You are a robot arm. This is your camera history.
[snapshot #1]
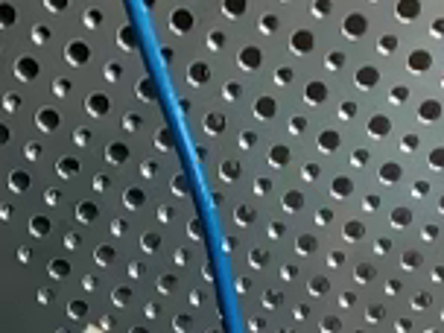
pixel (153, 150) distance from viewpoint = 33.0 cm
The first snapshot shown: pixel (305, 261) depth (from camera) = 34.6 cm
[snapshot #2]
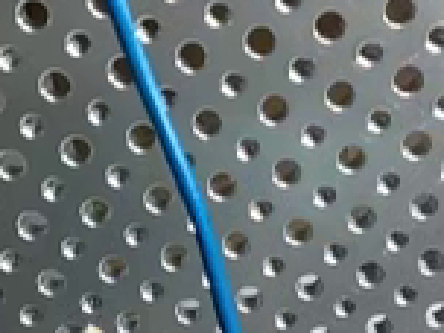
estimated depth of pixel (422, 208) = 26.0 cm
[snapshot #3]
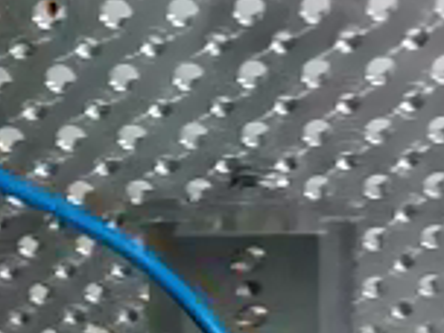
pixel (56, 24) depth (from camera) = 26.6 cm
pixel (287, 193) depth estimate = 29.3 cm
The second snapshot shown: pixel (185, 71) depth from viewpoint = 24.3 cm
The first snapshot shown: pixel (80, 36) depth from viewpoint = 31.6 cm
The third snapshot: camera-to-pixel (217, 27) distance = 26.7 cm
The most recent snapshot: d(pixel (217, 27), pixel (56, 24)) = 4.7 cm
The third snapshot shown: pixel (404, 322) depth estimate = 31.1 cm
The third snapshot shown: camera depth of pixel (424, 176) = 28.9 cm
